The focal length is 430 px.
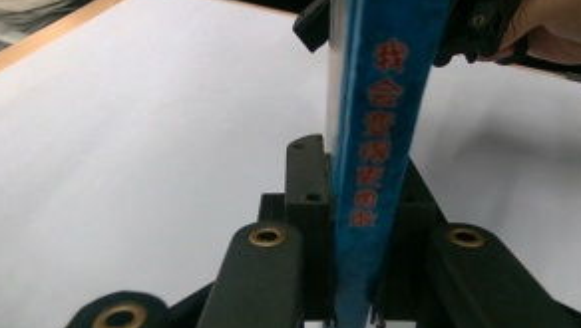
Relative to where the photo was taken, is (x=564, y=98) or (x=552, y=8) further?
(x=564, y=98)

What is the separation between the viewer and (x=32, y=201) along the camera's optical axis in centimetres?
29.5

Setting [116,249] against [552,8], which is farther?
[116,249]

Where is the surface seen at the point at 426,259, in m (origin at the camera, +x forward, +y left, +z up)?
(0.077, -0.025, -0.017)

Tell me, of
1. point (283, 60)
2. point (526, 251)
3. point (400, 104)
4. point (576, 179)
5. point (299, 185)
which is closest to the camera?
point (400, 104)

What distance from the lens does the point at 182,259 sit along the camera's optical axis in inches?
10.12

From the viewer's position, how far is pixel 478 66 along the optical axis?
0.394 m

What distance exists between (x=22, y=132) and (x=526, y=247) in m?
0.375

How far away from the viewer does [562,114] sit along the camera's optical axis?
344 mm

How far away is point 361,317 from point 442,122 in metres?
0.277

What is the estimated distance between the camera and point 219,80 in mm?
391

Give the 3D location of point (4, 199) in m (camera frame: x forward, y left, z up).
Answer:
(0.298, 0.191, -0.024)

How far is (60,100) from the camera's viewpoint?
38.0 centimetres

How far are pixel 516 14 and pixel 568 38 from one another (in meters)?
0.053

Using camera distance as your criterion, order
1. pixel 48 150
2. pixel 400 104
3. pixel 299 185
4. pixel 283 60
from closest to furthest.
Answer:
pixel 400 104
pixel 299 185
pixel 48 150
pixel 283 60

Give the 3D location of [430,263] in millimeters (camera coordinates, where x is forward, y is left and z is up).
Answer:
(76, -25, -18)

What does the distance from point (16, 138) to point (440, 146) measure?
32.6cm

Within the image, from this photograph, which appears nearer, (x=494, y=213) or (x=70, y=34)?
(x=494, y=213)

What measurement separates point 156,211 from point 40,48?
10.66 inches

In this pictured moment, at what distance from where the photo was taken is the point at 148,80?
0.396 meters

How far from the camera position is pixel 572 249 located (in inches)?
9.88

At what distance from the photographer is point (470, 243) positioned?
0.075m
